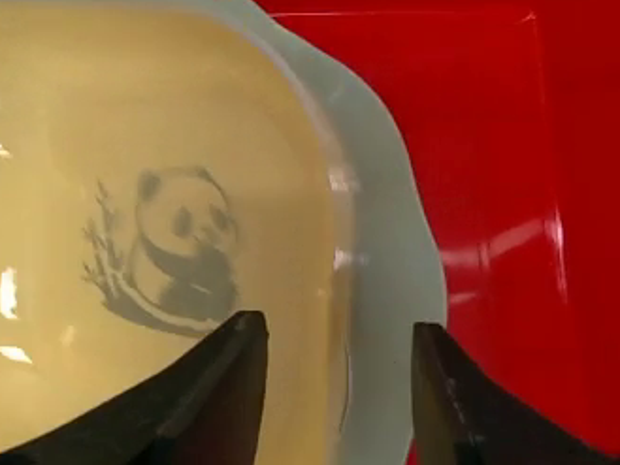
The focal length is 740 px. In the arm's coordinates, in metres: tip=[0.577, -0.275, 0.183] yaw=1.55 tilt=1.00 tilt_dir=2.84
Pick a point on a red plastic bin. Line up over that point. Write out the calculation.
Red plastic bin: pixel (517, 27)
Spot straight below the gripper: (192, 313)
Error right in the image: about 0.145 m
Error up in the image: about 0.134 m
Image right, in the arm's axes = (cos(yaw), sin(yaw)) = (cos(1.55), sin(1.55)) = (0.021, 1.000)
Image up, in the arm's axes = (-sin(yaw), cos(yaw)) = (-1.000, 0.021)
Move = error right * image right + error up * image up = 0.145 * (0.021, 1.000) + 0.134 * (-1.000, 0.021) = (-0.131, 0.148) m
New position = tip + move = (0.577, -0.275) + (-0.131, 0.148) = (0.446, -0.127) m
Length of the move = sqrt((-0.131)^2 + 0.148^2) = 0.198 m
Lined up already (within 0.02 m)? 0.198 >= 0.02, so no
